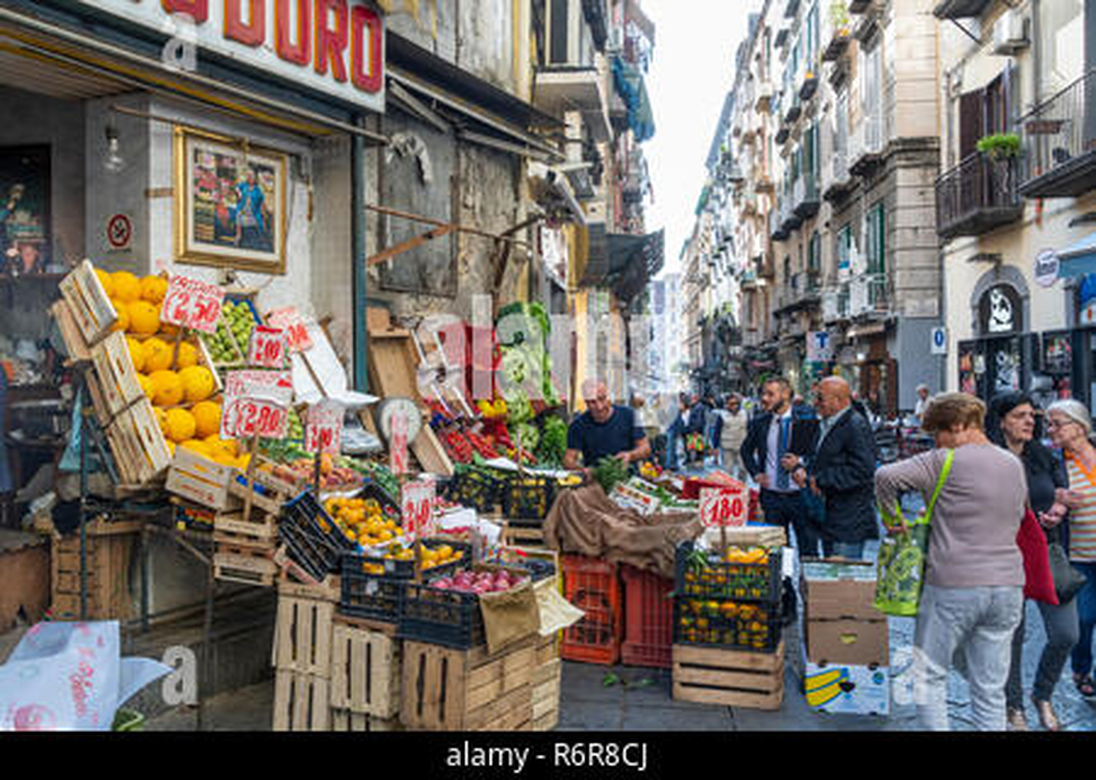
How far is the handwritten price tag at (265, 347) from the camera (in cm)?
595.7
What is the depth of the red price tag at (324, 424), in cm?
527.0
